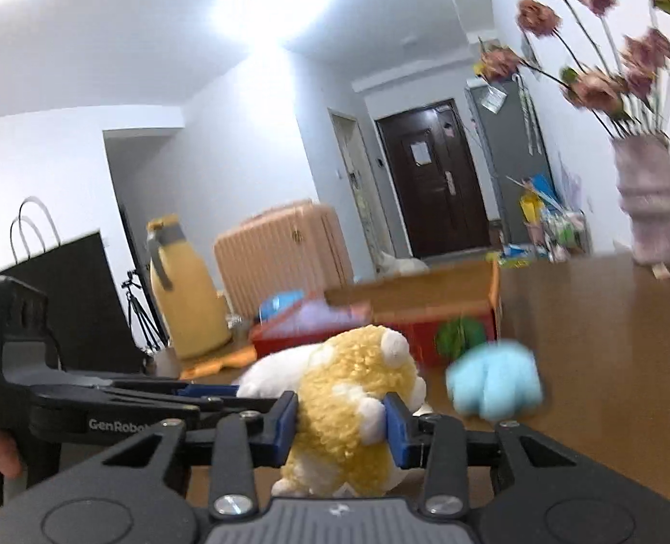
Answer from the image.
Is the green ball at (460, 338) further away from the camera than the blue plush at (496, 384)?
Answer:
yes
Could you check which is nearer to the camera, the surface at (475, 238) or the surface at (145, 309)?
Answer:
the surface at (145, 309)
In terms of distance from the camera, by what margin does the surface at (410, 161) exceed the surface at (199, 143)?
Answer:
roughly 1.29 m
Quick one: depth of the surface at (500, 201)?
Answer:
roughly 2.89 m
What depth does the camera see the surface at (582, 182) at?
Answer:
roughly 1.64 m
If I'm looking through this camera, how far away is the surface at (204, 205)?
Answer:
roughly 3.63 m
